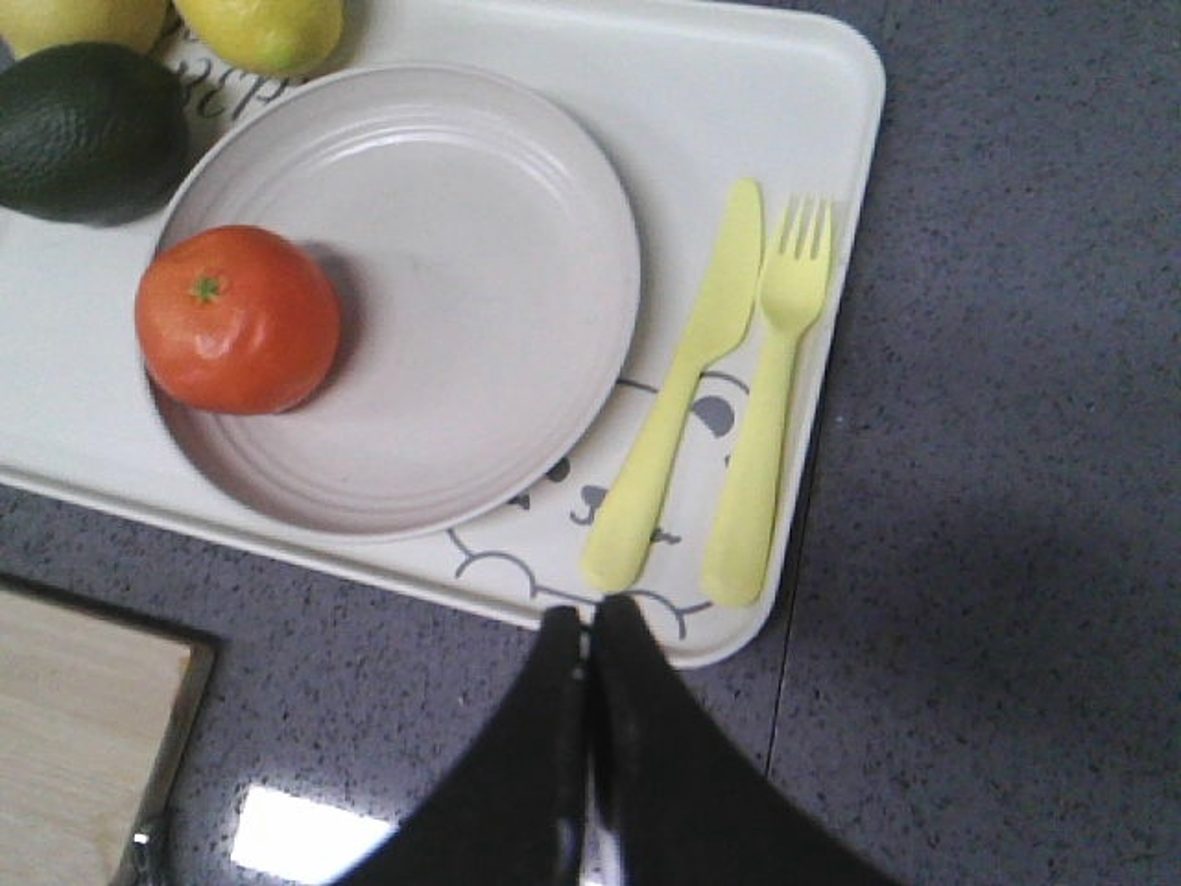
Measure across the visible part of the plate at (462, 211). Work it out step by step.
True span ≈ 20.0 cm
Edges: (391, 538), (403, 65)
Span in pixels = √((403 − 391)² + (538 − 65)²) = 473 px
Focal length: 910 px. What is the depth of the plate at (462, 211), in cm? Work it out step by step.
Distance = focal length × true span ÷ span in pixels = 910 × 20.0 ÷ 473 = 38.5 cm
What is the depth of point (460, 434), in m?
0.356
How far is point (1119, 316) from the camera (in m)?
0.338
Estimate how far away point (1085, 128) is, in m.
0.360
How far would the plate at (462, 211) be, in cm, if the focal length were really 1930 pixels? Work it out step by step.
Distance = focal length × true span ÷ span in pixels = 1930 × 20.0 ÷ 473 = 81.6 cm
